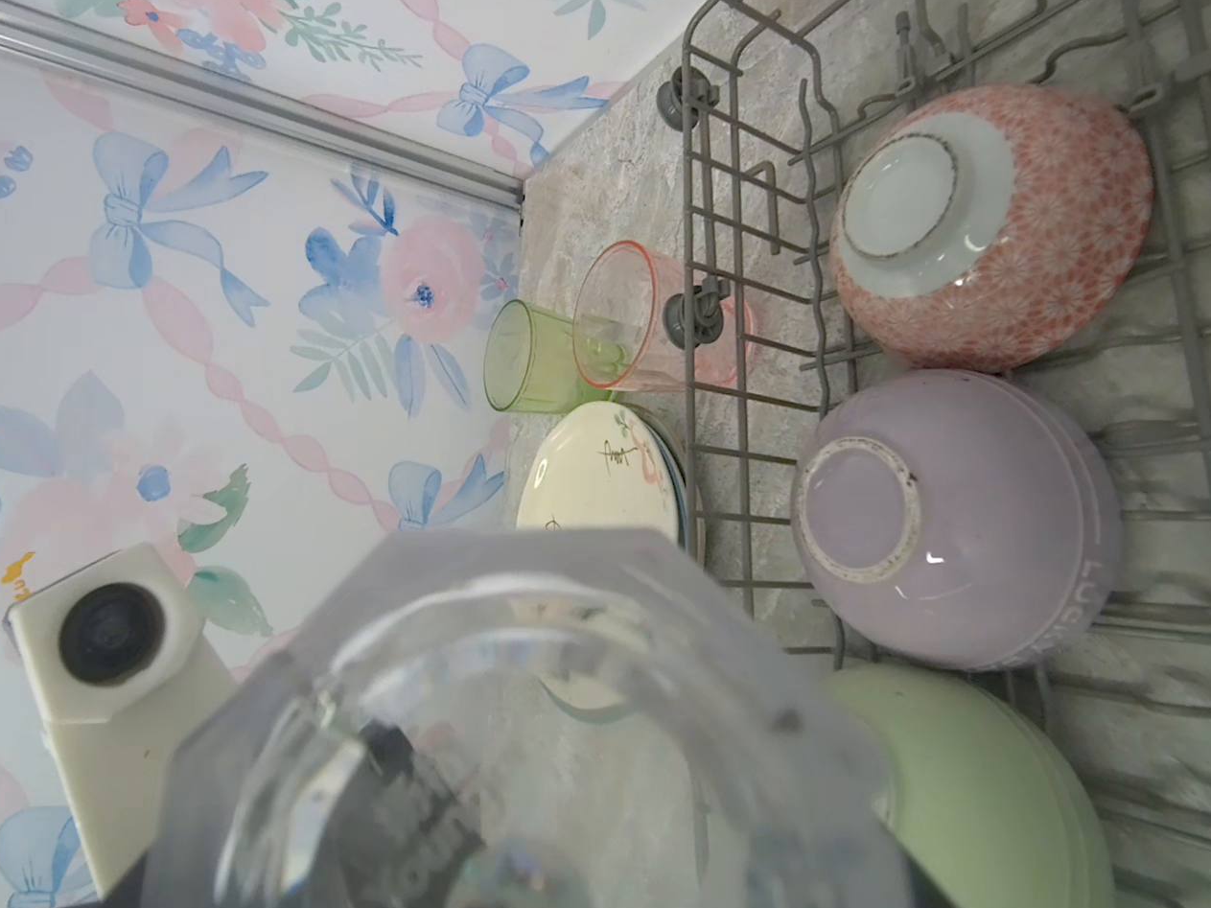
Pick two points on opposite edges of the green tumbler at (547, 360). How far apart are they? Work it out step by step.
Actual span ≈ 7.1 cm
Opposite edges: (547, 312), (547, 412)
Span in pixels = 412 - 312 = 100 px
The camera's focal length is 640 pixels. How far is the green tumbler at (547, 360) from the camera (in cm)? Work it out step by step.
Depth = focal length · actual span / span in pixels = 640 · 7.1 / 100 = 45.4 cm
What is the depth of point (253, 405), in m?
0.643
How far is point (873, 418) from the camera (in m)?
0.249
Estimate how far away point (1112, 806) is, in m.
0.225
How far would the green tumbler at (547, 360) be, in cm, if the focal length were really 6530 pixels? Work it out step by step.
Depth = focal length · actual span / span in pixels = 6530 · 7.1 / 100 = 463.6 cm
